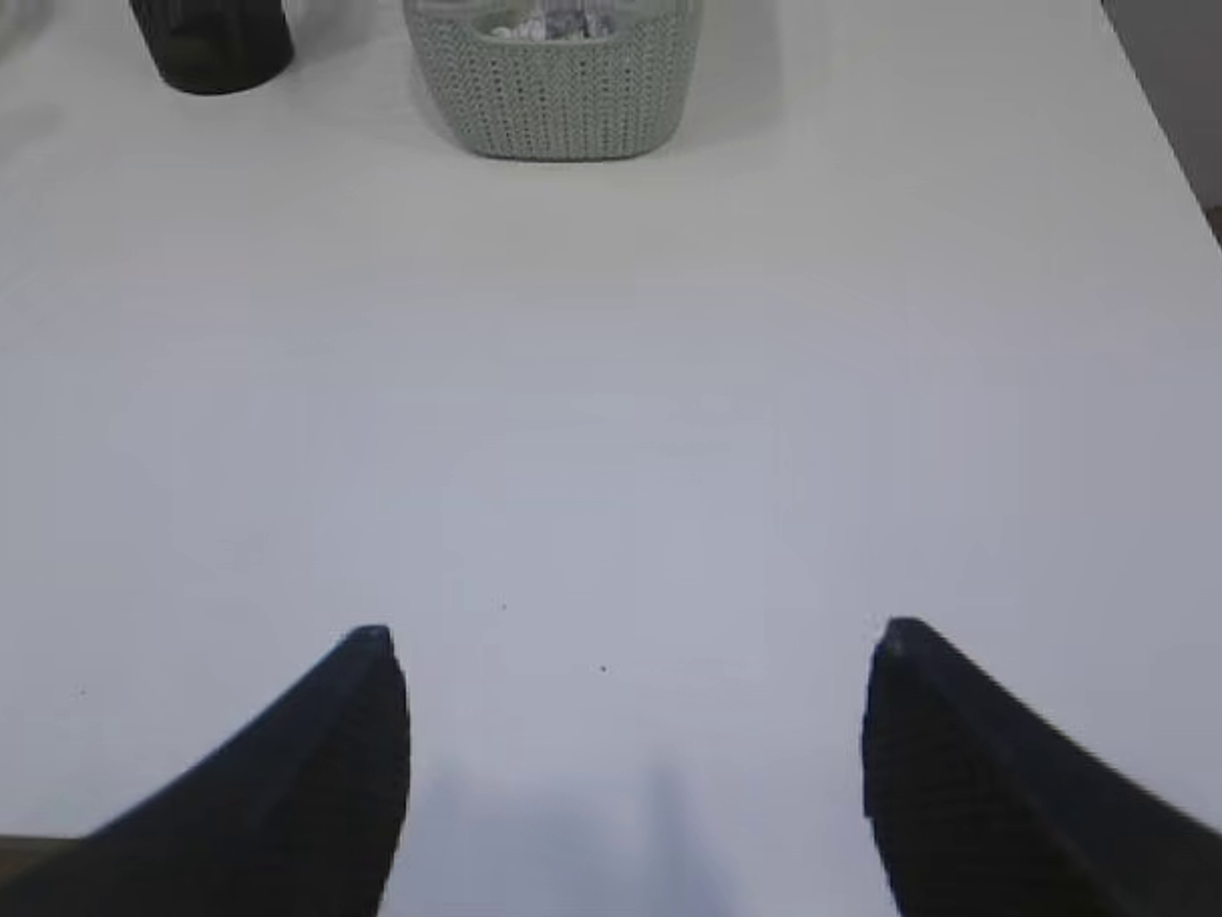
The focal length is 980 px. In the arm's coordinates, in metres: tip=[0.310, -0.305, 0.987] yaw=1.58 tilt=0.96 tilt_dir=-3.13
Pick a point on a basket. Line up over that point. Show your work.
Basket: pixel (601, 99)
Spot straight below the gripper: (623, 889)
Offset right in the image ≈ -0.008 m
Offset up in the image ≈ 0.361 m
Image right, in the arm's axes = (cos(yaw), sin(yaw)) = (cos(1.58), sin(1.58)) = (-0.009, 1.000)
Image up, in the arm's axes = (-sin(yaw), cos(yaw)) = (-1.000, -0.009)
Move = offset right * image right + offset up * image up = -0.008 * (-0.009, 1.000) + 0.361 * (-1.000, -0.009) = (-0.361, -0.011) m
New position = tip + move = (0.310, -0.305) + (-0.361, -0.011) = (-0.051, -0.316) m
Distance to move = sqrt((-0.361)^2 + (-0.011)^2) = 0.361 m
Lined up before moving (within 0.02 m)? 0.361 >= 0.02, so no
